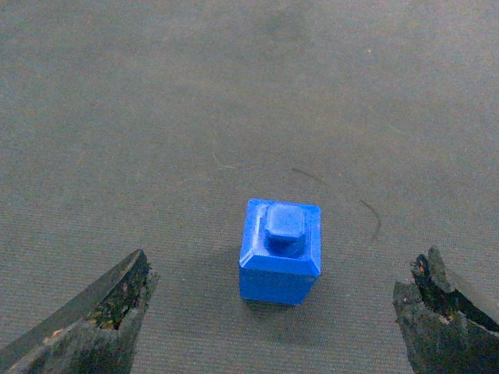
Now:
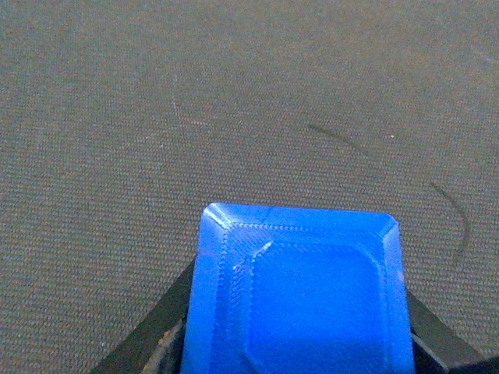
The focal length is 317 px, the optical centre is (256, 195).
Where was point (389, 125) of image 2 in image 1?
[338, 168]
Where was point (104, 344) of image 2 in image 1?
[184, 279]
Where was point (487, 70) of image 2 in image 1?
[397, 137]
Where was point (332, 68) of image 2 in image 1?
[306, 136]
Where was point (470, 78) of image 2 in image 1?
[387, 142]
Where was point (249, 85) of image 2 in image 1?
[257, 146]
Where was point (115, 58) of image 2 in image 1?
[177, 130]
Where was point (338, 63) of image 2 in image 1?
[309, 133]
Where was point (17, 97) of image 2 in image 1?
[122, 152]
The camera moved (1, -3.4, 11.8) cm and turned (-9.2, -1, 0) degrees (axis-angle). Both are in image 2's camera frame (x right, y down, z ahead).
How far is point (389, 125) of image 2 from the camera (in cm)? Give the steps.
Match in image 1: (338, 168)
Lens distortion: small
With the camera's turn undone = (338, 168) rotated by (9.2, 1, 0) degrees = (346, 115)
Disparity in x = 346 - 389 = -43 px
Pixels from centre = 346 - 256 = 90 px
Depth = (focal length · move right - pixels from centre · move ahead) / disparity = (317 · 1 - 90 · 11.8) / (-43) = (317 - 1062) / (-43) = -745 / (-43) = 17.3 cm
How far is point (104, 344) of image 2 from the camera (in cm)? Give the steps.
Match in image 1: (184, 279)
Lens distortion: small
With the camera's turn undone = (184, 279) rotated by (9.2, 1, 0) degrees = (192, 226)
Disparity in y = 226 - 344 = -118 px
Pixels from centre = 226 - 195 = 31 px
Depth = (focal length · move down - pixels from centre · move ahead) / disparity = (317 · (-3.4) - 31 · 11.8) / (-118) = (-1077.8 - 365.8) / (-118) = -1443.6 / (-118) = 12.2 cm
